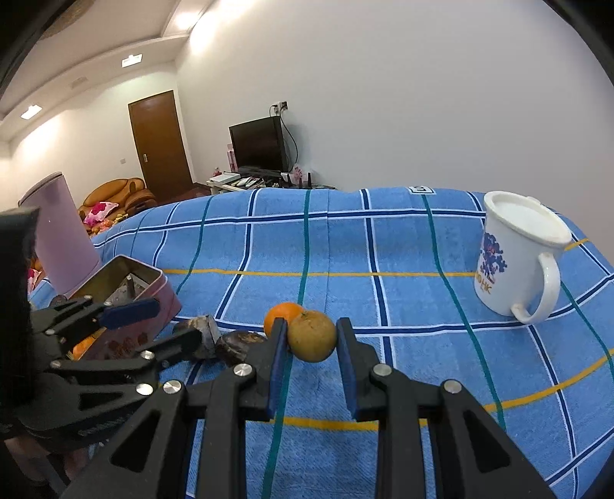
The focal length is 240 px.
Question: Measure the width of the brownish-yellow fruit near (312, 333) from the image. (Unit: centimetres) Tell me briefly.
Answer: Somewhere near 2.3 centimeters.

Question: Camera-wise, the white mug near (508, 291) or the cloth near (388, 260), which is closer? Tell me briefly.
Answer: That would be the white mug.

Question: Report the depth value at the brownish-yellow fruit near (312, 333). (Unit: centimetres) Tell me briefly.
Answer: 10.5 centimeters.

